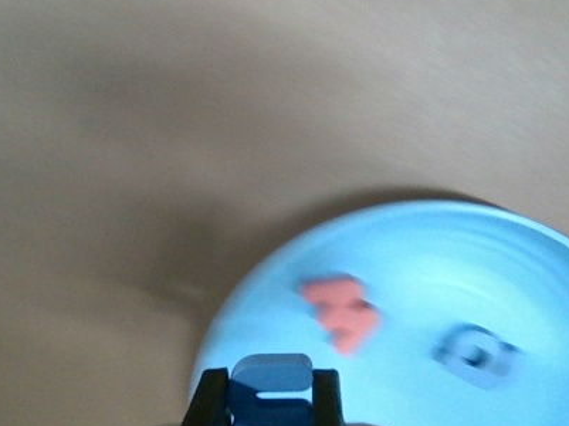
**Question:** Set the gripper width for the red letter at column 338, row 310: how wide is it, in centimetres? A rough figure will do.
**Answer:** Maybe 2 centimetres.

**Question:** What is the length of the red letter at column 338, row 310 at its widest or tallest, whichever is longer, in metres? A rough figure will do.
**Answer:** 0.03 metres or so.

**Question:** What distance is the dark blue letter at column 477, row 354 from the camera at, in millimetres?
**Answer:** The depth is 243 millimetres.

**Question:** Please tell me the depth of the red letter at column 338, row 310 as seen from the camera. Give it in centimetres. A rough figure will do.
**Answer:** I'd estimate 23 centimetres.

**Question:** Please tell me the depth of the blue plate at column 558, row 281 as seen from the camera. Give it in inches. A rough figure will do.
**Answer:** About 9 inches.

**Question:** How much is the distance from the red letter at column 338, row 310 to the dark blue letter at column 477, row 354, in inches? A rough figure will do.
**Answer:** roughly 3 inches

